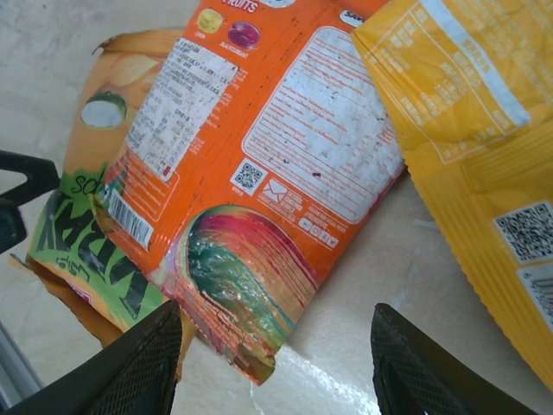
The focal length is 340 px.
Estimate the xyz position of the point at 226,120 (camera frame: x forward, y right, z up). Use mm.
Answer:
(143, -20, 36)

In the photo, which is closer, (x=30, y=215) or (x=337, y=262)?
(x=337, y=262)

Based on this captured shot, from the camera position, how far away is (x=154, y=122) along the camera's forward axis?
0.161 meters

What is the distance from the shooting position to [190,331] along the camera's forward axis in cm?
16.6

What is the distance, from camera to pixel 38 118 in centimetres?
34.0

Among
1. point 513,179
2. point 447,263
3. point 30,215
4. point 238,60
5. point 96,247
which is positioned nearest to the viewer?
point 513,179

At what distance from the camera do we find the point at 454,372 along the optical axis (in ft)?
0.202

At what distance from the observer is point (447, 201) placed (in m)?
0.112

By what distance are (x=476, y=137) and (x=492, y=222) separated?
0.027 metres

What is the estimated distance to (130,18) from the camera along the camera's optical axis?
0.267 m

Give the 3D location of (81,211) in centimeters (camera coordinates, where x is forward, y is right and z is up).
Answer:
(19.2, -11.0, -0.3)

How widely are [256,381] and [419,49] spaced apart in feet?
0.445

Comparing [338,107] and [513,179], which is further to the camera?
[338,107]

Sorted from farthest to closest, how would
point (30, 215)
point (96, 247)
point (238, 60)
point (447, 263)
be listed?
1. point (30, 215)
2. point (96, 247)
3. point (238, 60)
4. point (447, 263)

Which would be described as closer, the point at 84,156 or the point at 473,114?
the point at 473,114

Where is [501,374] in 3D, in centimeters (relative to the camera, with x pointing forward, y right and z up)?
(11.1, 7.4, -5.5)

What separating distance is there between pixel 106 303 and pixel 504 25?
0.655 ft

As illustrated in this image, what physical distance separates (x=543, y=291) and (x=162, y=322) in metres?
0.108

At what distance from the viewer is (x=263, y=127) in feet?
0.452

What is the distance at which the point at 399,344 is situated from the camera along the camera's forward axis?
0.246ft

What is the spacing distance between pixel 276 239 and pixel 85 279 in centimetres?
11.9

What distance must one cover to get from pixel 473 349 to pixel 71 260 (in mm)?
198

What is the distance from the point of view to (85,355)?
0.793 feet
